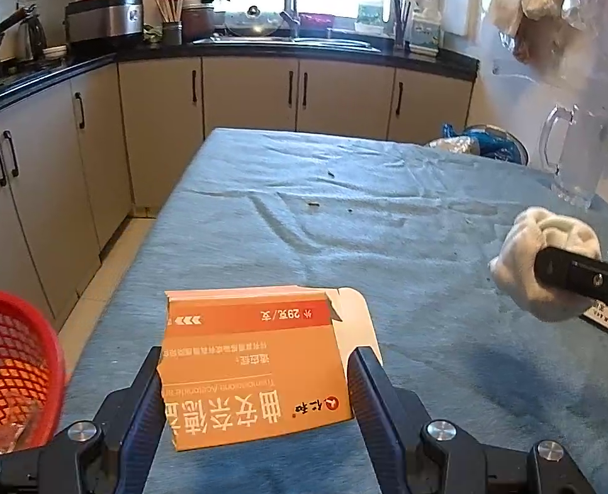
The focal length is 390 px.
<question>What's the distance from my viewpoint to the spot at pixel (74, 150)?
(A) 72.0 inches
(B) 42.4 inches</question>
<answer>B</answer>
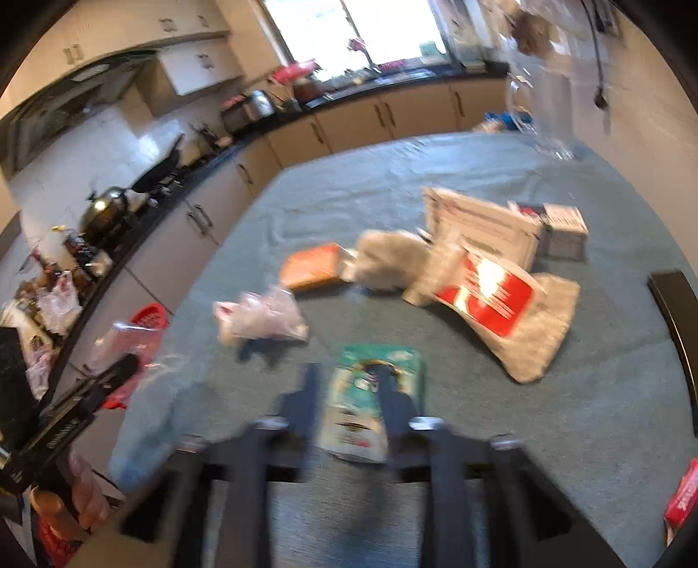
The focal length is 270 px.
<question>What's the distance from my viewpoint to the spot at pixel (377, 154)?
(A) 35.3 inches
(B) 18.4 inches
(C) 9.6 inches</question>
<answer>B</answer>
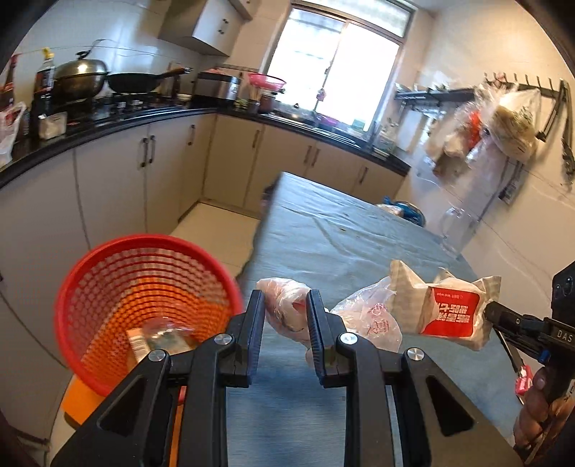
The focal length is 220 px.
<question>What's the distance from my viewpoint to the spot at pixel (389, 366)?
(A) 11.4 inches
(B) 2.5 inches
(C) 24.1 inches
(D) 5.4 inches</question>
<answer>B</answer>
